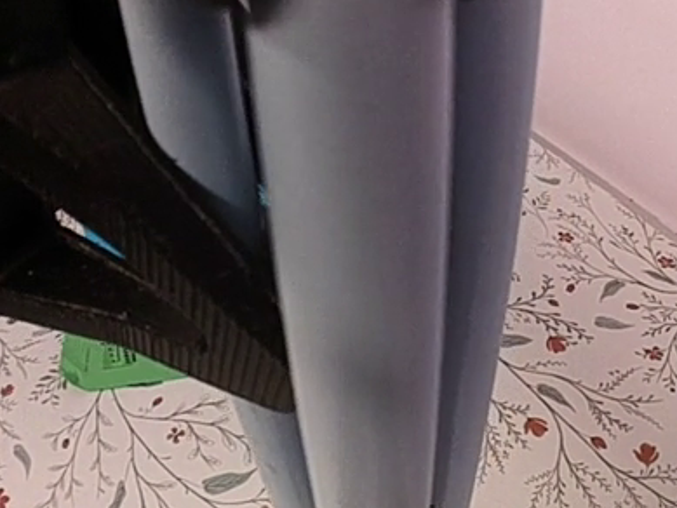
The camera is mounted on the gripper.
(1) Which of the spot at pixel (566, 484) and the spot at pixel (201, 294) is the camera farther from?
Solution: The spot at pixel (566, 484)
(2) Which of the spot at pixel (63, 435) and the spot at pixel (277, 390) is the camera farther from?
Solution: The spot at pixel (63, 435)
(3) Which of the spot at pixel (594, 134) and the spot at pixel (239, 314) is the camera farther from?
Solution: The spot at pixel (594, 134)
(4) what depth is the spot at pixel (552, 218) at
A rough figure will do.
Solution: 51 centimeters
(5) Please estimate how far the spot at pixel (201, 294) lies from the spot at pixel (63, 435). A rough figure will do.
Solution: 36 centimeters
